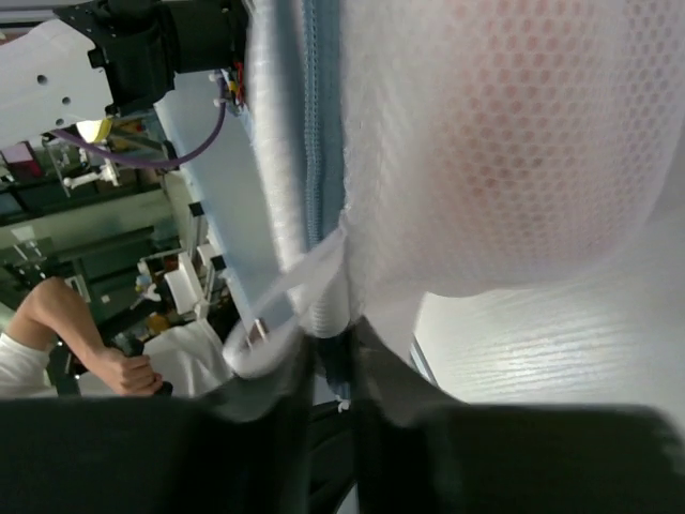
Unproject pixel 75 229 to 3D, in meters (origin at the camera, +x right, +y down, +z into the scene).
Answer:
(-3.409, -0.395, 5.302)

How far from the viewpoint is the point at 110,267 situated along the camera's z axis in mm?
5353

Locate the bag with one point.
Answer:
(504, 161)

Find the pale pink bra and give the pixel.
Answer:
(535,96)

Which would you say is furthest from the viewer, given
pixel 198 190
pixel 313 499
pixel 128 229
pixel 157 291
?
pixel 128 229

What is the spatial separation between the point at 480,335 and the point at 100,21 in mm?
372

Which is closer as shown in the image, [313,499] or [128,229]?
[313,499]

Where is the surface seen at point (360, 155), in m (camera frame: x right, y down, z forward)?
(0.004, -0.026, 0.106)

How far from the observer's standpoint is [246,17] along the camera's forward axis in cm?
39.0

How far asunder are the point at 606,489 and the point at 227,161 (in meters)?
0.62

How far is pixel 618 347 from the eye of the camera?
0.18 meters

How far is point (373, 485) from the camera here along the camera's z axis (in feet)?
0.21

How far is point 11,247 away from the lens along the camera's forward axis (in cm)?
502.3

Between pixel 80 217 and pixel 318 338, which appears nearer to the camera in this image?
pixel 318 338

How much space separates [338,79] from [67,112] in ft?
1.09

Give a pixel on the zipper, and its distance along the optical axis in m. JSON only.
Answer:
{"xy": [321, 129], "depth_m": 0.103}

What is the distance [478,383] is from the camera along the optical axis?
0.27 meters

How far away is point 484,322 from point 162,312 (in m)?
0.97

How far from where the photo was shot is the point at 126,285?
533.7cm

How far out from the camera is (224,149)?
0.59 metres
